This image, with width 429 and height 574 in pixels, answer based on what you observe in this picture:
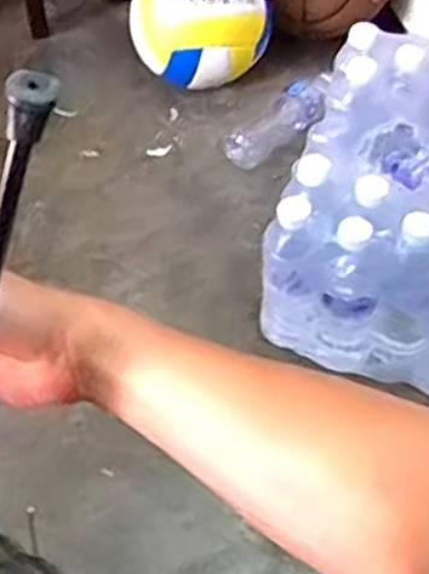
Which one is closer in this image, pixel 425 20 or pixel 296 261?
pixel 296 261

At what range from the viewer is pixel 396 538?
0.39 meters

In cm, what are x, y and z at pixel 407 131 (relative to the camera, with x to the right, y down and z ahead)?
(21.4, -17.4, 95.7)

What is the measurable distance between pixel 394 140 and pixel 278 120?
0.30m

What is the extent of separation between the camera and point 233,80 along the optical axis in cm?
127.9

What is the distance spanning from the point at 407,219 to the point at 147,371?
470 mm

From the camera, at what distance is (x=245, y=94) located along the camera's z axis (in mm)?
1310

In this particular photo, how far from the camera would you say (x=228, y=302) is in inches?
41.35

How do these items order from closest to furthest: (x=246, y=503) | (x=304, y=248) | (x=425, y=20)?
(x=246, y=503) → (x=304, y=248) → (x=425, y=20)

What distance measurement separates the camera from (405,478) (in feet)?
1.29

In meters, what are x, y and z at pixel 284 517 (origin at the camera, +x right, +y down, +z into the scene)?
(0.031, 0.104, 0.425)

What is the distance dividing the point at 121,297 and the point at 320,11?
545 millimetres

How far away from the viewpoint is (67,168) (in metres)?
1.21

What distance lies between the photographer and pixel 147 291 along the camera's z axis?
109.7cm

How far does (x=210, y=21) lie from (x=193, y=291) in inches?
15.20

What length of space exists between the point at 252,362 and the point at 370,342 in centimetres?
54.5

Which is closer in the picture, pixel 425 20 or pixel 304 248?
pixel 304 248

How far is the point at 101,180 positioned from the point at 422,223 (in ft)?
1.63

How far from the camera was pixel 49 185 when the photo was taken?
1.18 metres

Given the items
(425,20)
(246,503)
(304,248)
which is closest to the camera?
(246,503)

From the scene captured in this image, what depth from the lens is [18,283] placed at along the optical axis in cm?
48.0

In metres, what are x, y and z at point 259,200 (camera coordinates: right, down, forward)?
(0.061, -0.118, 1.159)
